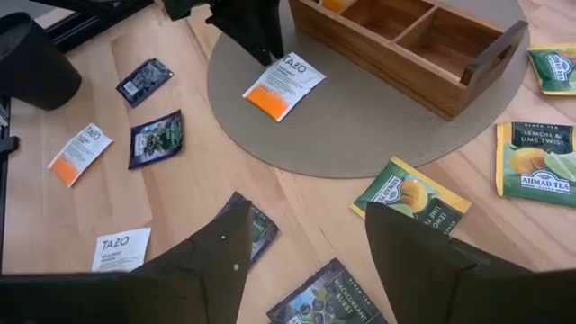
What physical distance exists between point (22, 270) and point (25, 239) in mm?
38

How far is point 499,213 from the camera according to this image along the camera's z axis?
23.8cm

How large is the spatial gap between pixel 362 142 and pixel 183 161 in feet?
0.67

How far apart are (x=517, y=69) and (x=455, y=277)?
326mm

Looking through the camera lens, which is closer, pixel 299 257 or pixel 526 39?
pixel 299 257

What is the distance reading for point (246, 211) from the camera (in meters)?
0.10

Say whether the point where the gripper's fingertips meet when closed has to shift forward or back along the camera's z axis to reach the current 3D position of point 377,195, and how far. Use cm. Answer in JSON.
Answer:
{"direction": "forward", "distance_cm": 15.8}

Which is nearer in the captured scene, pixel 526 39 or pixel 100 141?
pixel 526 39

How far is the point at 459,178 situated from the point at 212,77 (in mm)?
317

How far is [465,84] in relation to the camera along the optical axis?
241 mm

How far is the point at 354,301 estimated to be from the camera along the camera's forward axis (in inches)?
9.21

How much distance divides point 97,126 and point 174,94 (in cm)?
12.2

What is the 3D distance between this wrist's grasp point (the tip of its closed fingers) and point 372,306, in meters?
0.16

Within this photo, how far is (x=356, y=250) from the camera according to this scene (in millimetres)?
253

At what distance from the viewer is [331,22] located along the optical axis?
32.3 cm

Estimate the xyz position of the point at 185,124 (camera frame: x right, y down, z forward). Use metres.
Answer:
(-0.127, -0.050, 0.371)

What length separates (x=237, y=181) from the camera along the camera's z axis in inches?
12.36

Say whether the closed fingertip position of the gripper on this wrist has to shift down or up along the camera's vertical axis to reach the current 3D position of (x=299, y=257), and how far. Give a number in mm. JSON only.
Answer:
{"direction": "down", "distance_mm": 66}

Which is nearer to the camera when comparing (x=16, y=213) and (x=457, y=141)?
(x=457, y=141)

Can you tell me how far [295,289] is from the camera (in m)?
0.25

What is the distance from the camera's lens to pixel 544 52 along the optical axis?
0.933ft

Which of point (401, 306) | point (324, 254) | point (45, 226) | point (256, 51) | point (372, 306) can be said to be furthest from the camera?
point (45, 226)

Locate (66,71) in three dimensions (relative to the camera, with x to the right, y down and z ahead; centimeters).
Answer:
(-33.9, -14.3, 44.5)

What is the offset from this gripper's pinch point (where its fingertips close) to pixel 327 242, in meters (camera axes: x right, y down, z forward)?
(0.026, 0.052, 0.153)

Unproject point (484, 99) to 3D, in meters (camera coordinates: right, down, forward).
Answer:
(0.195, -0.064, 0.285)

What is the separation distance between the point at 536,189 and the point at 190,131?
13.91 inches

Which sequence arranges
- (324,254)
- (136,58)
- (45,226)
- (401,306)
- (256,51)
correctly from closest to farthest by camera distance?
1. (401,306)
2. (324,254)
3. (256,51)
4. (45,226)
5. (136,58)
